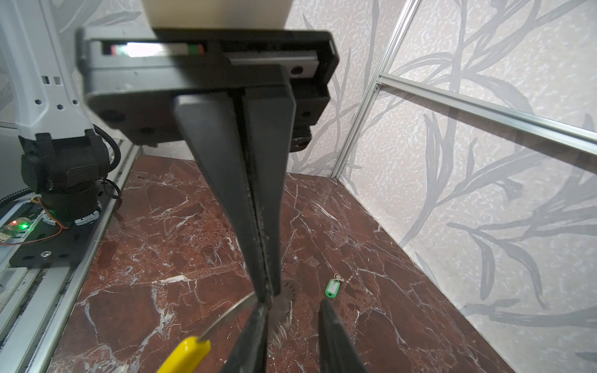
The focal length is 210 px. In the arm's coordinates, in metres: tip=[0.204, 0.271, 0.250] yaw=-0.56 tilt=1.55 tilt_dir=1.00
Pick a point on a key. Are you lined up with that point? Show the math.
Key: at (332, 288)
Spot straight below the gripper: below the image
Gap right in the image ≈ 0.164 m
Gap up in the image ≈ 0.221 m
Image right, in the arm's axes = (cos(yaw), sin(yaw)) = (cos(-0.56), sin(-0.56)) = (0.847, -0.531)
Image up, in the arm's axes = (-sin(yaw), cos(yaw)) = (0.531, 0.847)
Move = gap right × image right + gap up × image up = 0.164 × (0.847, -0.531) + 0.221 × (0.531, 0.847) = (0.256, 0.100) m
Goal = tip + move = (0.204, 0.271) + (0.256, 0.100) = (0.460, 0.371) m
Length of the move = √(0.256² + 0.100²) = 0.275 m
Lined up (within 0.02 m)? 0.275 ≥ 0.02, so no
